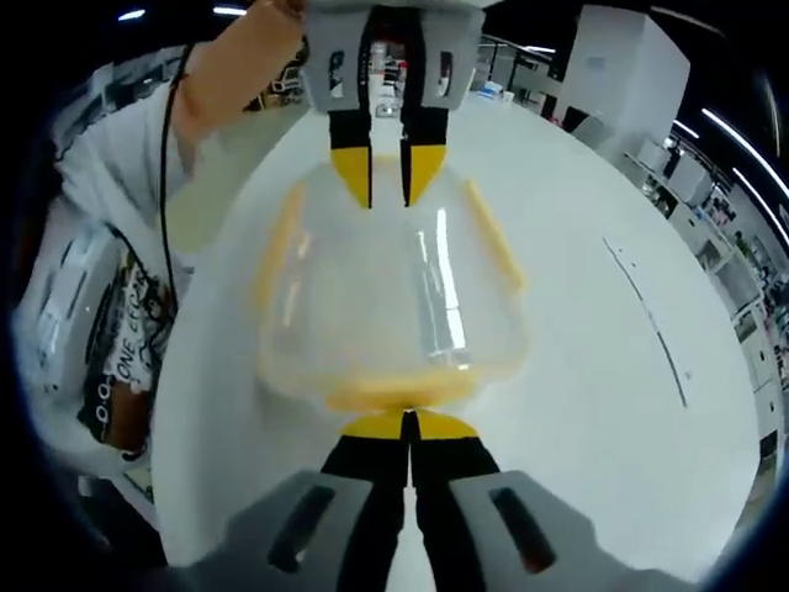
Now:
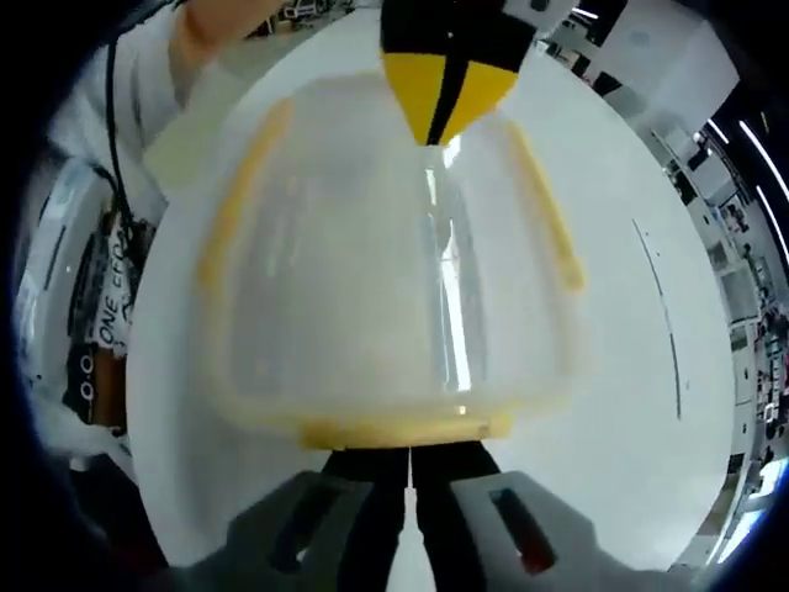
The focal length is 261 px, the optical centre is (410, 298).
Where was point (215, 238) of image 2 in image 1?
[241, 294]
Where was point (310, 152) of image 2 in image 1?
[315, 225]
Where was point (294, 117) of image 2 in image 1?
[298, 195]
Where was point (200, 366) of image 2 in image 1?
[230, 394]
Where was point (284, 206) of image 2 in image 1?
[298, 269]
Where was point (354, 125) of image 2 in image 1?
[349, 200]
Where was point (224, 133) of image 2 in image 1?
[239, 207]
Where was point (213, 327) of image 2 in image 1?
[243, 363]
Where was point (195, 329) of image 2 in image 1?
[226, 365]
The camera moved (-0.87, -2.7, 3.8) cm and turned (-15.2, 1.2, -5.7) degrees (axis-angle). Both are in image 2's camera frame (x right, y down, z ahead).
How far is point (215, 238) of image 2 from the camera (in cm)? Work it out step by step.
In image 1: (241, 294)
Lens distortion: too large to triangulate
Depth ≈ 15.2 cm
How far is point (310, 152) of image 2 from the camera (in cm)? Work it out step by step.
In image 1: (315, 225)
Lens distortion: too large to triangulate
Depth ≈ 19.4 cm
